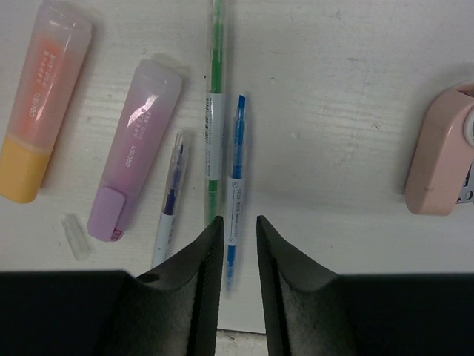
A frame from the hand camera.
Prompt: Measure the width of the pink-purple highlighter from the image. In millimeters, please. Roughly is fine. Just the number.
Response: 23

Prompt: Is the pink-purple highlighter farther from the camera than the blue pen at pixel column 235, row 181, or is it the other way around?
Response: blue pen

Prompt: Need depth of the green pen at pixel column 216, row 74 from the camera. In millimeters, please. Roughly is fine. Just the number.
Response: 141

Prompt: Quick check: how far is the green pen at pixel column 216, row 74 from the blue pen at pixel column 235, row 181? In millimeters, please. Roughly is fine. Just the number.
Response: 60

